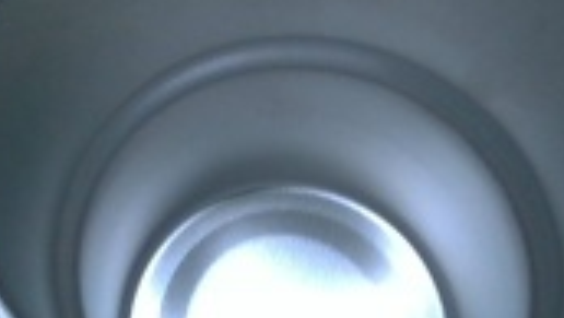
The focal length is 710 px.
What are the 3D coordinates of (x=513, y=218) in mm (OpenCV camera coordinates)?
(33, 8, 106)

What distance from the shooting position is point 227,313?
4.86 inches

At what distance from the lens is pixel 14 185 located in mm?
84

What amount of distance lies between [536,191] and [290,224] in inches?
1.80

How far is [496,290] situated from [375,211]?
0.089ft

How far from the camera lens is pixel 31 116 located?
8.6 cm

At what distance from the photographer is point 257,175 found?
12.9 cm

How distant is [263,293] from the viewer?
0.125m

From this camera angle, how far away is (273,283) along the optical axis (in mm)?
126

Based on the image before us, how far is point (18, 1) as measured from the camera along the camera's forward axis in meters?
0.080

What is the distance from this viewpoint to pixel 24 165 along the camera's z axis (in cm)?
8.6

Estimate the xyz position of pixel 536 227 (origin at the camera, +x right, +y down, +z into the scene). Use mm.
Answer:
(35, 9, 102)

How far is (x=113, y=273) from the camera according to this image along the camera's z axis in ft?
0.371

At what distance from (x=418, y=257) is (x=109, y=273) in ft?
0.173

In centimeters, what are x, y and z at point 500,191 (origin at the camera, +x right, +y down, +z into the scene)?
(3.2, 0.5, 10.8)
